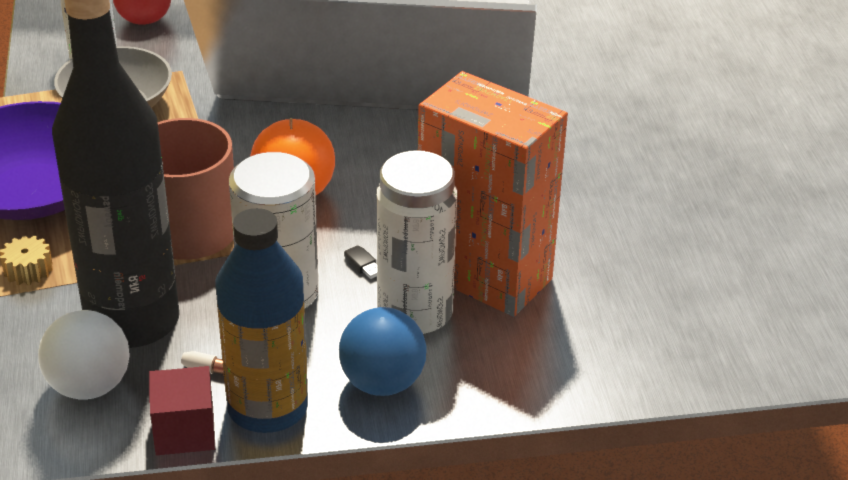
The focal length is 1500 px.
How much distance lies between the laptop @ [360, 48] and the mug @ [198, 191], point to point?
0.7 feet

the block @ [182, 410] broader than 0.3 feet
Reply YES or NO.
NO

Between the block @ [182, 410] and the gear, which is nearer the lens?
the block

